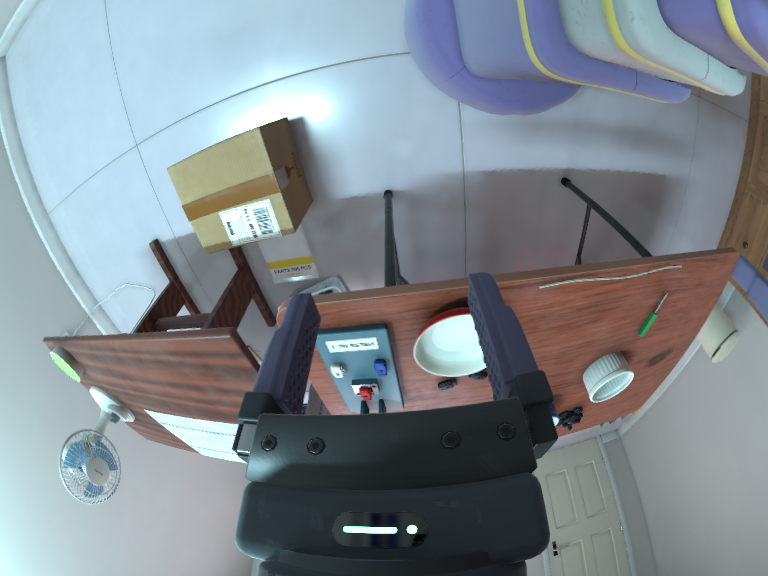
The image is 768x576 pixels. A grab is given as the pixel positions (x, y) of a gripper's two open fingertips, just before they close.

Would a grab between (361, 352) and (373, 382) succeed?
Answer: No

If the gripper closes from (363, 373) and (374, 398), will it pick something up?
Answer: Yes

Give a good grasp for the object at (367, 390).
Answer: [[346, 388], [386, 385]]

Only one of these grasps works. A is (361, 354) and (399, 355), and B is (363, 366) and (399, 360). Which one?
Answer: B

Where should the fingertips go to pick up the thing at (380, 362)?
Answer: [[366, 365], [395, 365]]

